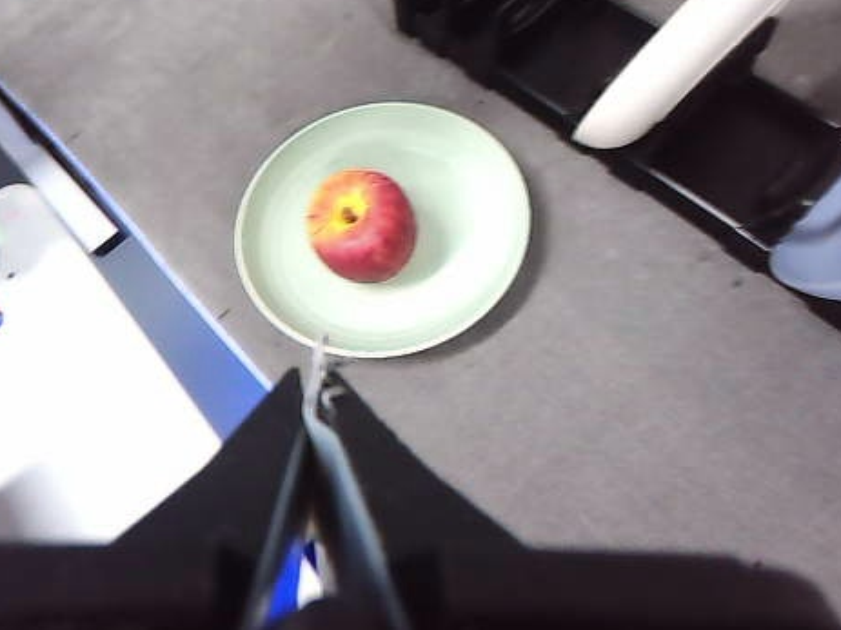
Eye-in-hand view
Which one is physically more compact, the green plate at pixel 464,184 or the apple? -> The apple
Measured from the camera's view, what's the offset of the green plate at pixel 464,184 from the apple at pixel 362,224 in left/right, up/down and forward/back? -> Right by 0.076 metres, then up by 0.029 metres, then forward by 0.069 metres
